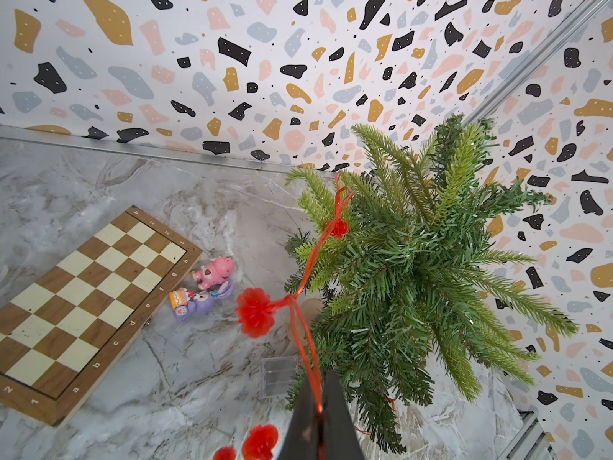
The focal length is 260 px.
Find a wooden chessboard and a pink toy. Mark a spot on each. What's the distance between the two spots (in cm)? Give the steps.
Wooden chessboard: pixel (41, 352), depth ≈ 27.6 cm
Pink toy: pixel (212, 273), depth ≈ 40.9 cm
Difference across the image ≈ 14.0 cm
Depth difference = 40.9 - 27.6 = 13.3 cm
Straight-line distance = sqrt(difference across the image^2 + depth difference^2) = sqrt(14.0^2 + 13.3^2) = 19.3 cm
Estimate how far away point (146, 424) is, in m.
0.31
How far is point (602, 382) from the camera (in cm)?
58.8
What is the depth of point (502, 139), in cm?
71.4
